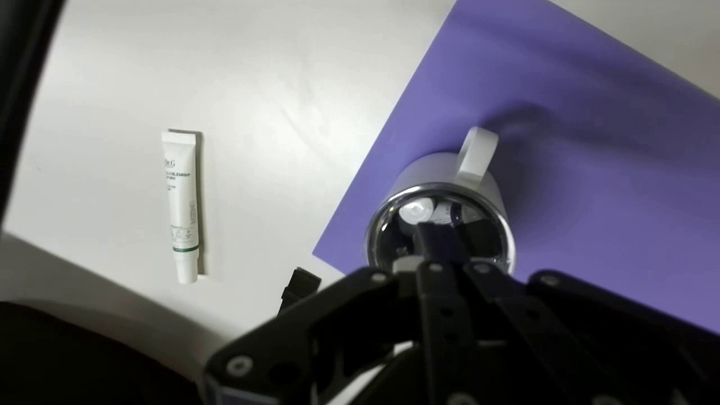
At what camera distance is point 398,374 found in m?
0.087

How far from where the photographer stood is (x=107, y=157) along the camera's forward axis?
1.296 feet

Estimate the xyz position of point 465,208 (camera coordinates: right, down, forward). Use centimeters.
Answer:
(6.0, 0.2, 23.9)

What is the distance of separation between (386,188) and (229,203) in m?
0.147

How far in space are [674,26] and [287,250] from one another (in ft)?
1.086

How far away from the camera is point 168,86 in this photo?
14.06 inches

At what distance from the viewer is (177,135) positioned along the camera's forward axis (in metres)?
0.363

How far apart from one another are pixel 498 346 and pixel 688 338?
44 mm

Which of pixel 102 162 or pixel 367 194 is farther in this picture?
pixel 102 162

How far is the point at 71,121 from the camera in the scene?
0.391 m

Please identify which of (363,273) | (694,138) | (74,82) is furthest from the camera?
(74,82)

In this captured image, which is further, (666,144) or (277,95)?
(277,95)

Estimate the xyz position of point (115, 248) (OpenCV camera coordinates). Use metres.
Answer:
(-0.257, 0.046, 0.428)

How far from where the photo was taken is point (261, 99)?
34.1 cm

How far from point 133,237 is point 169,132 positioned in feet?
0.416

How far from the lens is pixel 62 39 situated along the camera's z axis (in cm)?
36.7

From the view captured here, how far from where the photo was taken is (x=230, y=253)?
0.396 m

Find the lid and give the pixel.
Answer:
(387, 233)
